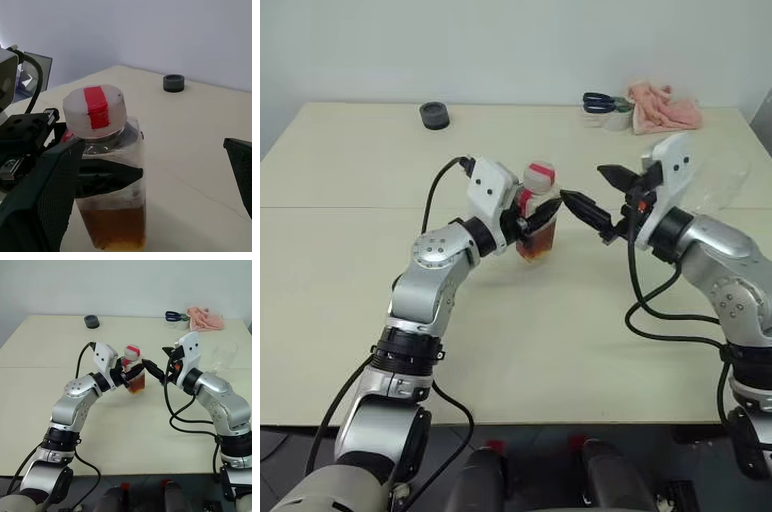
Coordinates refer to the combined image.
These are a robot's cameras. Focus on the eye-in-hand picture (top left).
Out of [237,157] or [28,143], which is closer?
[237,157]

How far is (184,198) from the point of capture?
0.957 ft

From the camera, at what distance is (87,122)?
13.0cm

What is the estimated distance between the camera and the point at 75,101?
137 mm

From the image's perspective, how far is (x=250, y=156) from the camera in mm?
81

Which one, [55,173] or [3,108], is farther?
[3,108]

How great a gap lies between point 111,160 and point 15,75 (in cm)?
8.9

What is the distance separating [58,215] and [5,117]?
0.398 ft

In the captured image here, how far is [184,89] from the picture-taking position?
0.615m

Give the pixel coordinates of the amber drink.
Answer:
(116, 225)

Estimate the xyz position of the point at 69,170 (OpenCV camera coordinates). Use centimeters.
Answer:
(-2.2, 1.8, 8.3)

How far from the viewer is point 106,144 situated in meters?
0.142

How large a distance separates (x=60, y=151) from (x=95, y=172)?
0.068 meters

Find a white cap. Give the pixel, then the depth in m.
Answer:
(94,110), 0.125 m

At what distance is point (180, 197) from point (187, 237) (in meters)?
0.060

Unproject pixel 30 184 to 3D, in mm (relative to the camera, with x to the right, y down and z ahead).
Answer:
(-29, 18, 64)

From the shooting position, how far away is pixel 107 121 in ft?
0.431

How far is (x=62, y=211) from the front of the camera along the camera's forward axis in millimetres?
75
